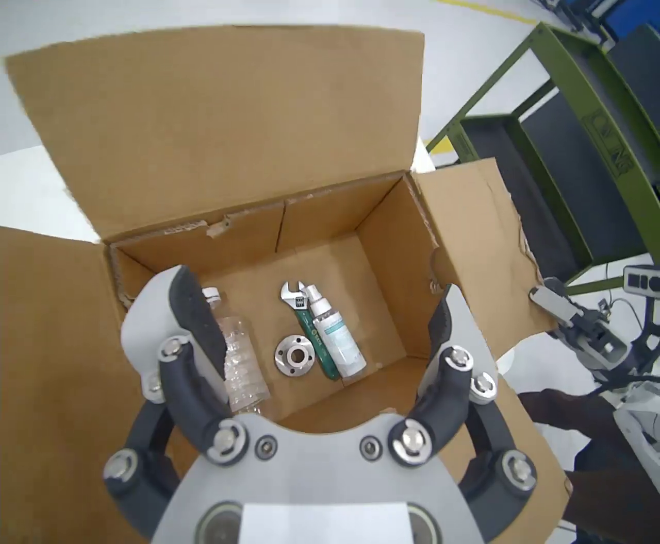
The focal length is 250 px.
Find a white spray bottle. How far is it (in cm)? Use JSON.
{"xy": [336, 341], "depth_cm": 32.9}
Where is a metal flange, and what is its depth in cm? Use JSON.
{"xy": [295, 355], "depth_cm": 33.8}
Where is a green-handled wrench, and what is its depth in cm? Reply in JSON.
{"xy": [314, 341], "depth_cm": 35.0}
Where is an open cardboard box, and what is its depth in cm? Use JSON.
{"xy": [222, 129], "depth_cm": 17.8}
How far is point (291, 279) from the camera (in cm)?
37.4
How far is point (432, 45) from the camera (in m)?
1.673
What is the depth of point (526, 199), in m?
0.873
